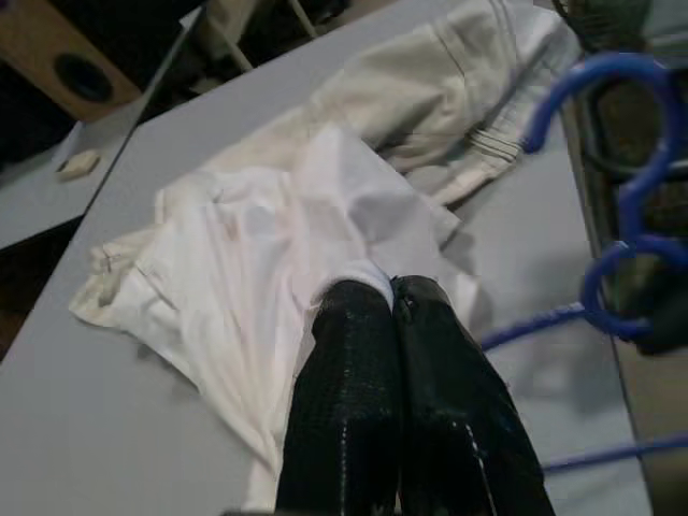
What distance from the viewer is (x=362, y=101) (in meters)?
0.368

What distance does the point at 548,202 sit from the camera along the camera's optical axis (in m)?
0.313

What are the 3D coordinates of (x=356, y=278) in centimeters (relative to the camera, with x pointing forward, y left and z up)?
(8.9, -0.2, -0.4)

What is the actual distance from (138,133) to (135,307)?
55.9 centimetres

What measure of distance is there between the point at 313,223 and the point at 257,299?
0.063 m

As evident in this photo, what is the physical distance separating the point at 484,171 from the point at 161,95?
2.668 ft

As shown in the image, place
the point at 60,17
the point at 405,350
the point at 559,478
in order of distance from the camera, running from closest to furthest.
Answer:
the point at 405,350 < the point at 559,478 < the point at 60,17

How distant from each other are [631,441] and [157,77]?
1019mm

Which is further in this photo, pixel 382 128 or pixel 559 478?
pixel 382 128

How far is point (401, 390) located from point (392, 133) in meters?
0.318

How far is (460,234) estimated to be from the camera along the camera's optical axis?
1.092 ft

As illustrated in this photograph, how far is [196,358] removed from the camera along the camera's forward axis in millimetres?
319

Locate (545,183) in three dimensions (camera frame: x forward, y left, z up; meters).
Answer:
(0.321, -0.146, 0.057)

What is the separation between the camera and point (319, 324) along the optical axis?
0.079 metres

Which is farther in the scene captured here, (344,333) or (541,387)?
(541,387)

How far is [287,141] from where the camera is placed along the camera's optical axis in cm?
42.5

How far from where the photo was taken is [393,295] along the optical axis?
85mm

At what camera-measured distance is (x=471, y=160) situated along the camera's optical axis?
0.358 m

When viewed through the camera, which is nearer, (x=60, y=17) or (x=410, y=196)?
(x=410, y=196)

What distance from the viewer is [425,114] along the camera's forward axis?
35.2 centimetres

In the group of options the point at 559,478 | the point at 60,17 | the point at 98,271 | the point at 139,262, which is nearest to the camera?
the point at 559,478

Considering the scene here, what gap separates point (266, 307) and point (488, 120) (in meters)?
0.226

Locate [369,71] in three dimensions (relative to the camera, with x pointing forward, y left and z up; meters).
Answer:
(0.371, -0.020, 0.160)
